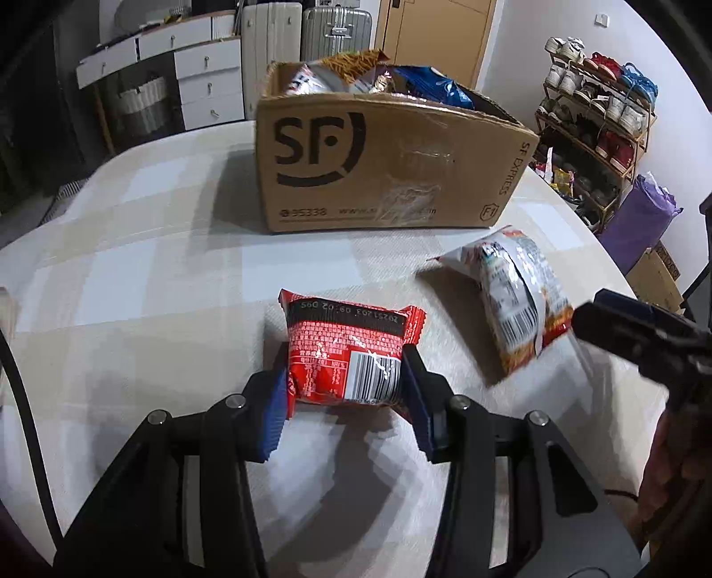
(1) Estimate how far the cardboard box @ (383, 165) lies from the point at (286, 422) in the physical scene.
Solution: Straight line: 159 mm.
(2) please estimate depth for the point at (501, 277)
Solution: About 142 mm.
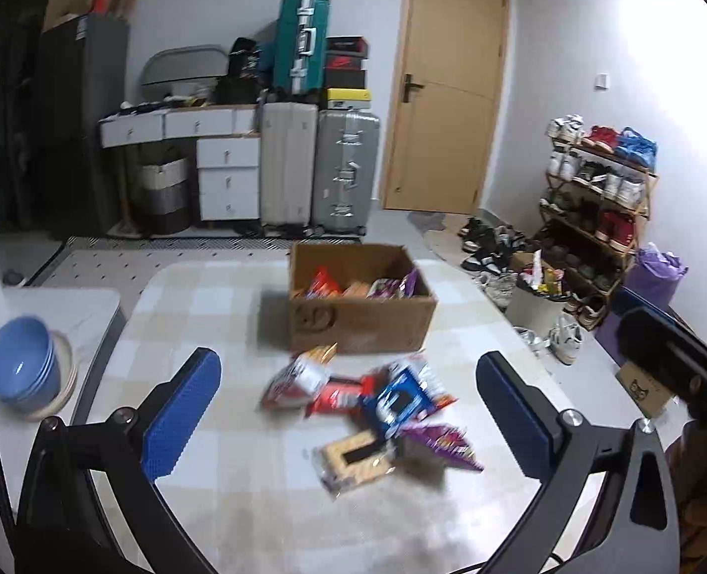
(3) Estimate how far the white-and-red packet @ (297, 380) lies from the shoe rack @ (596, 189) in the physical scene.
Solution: Straight line: 1894 mm.
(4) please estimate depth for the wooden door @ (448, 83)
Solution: About 2159 mm.
